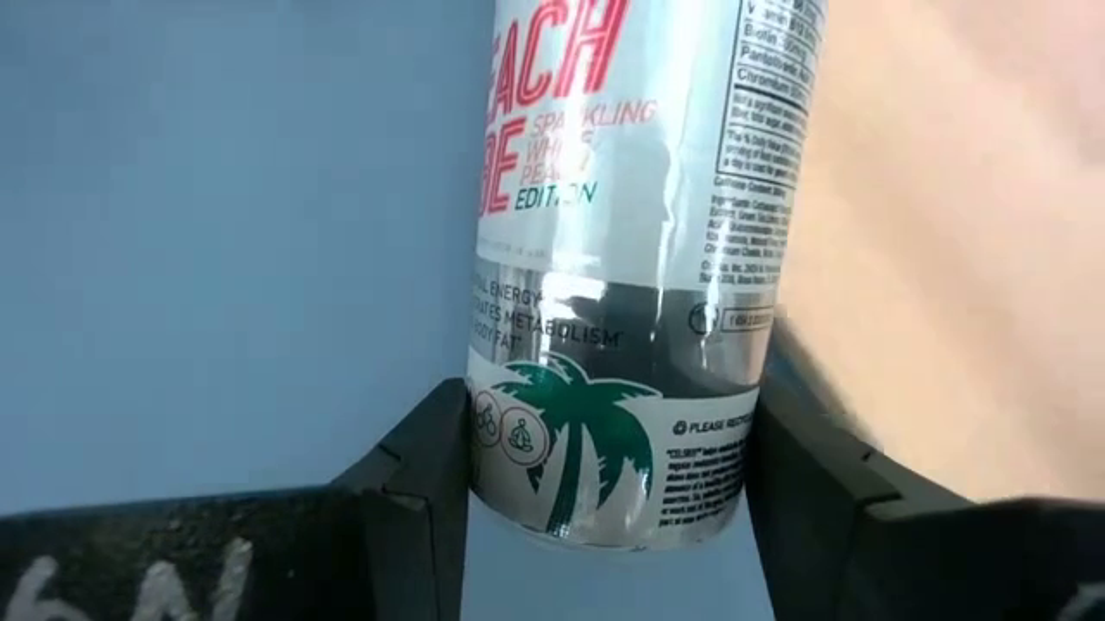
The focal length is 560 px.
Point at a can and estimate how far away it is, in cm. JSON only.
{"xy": [631, 295], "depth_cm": 7.8}
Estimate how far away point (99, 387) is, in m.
0.207
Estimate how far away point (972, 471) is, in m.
0.155
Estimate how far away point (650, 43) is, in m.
0.073
